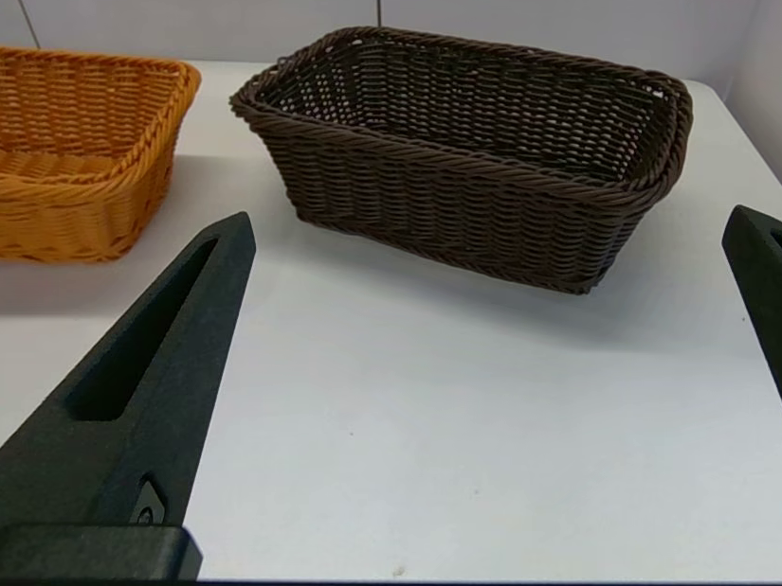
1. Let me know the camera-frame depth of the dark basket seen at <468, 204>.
Roughly 36.1 centimeters.
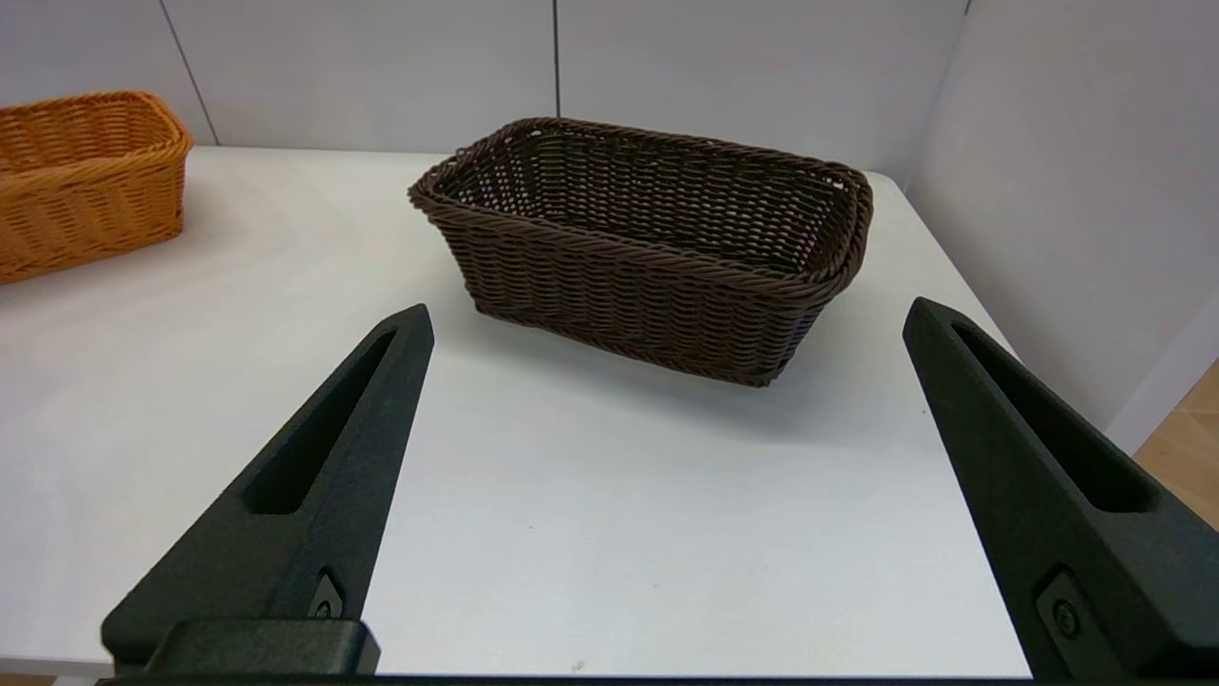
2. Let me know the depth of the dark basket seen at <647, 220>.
Roughly 51.6 centimeters.
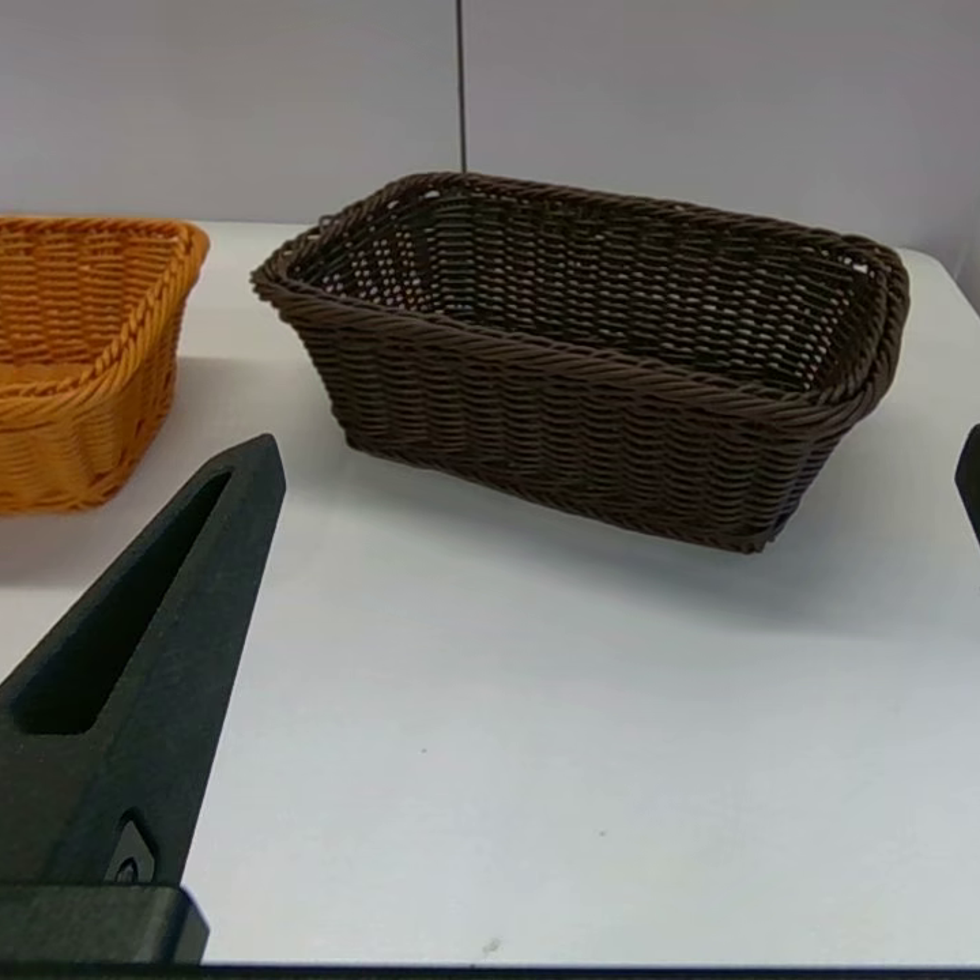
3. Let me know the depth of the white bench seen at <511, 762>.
Roughly 30.3 centimeters.
